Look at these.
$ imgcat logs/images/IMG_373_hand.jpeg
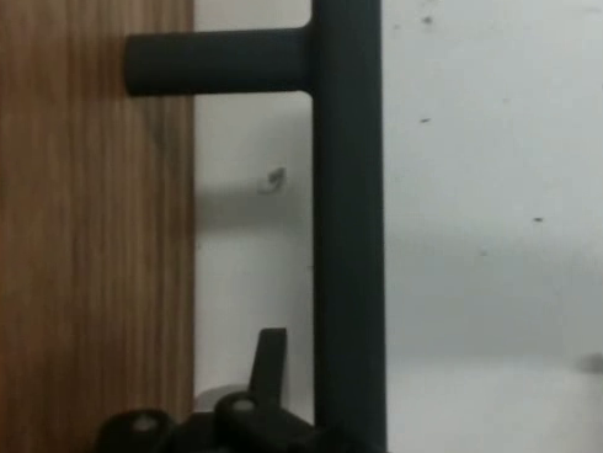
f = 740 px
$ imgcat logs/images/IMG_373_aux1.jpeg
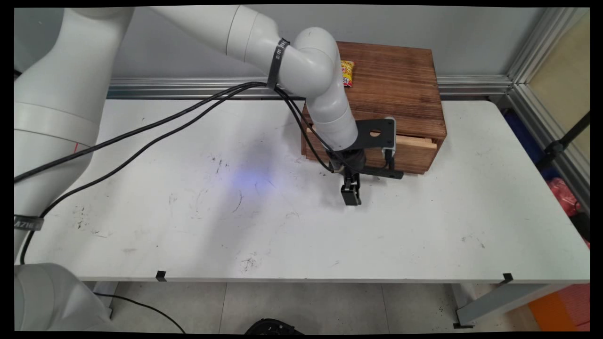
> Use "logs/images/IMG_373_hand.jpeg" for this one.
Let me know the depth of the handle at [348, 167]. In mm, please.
roughly 134 mm
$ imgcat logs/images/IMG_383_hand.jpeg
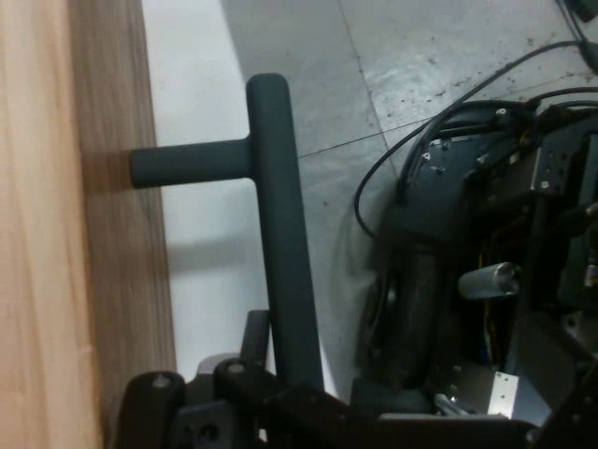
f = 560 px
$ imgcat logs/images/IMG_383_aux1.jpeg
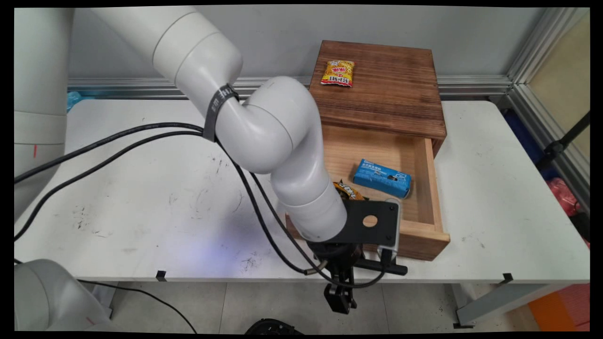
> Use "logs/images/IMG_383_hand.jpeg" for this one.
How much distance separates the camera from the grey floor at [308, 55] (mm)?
roughly 866 mm
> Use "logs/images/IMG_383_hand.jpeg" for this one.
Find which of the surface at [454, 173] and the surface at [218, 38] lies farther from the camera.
the surface at [454, 173]
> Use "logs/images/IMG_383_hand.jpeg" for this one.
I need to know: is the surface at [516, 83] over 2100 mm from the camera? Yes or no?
no
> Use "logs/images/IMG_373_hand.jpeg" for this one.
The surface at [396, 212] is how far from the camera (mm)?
roughly 230 mm
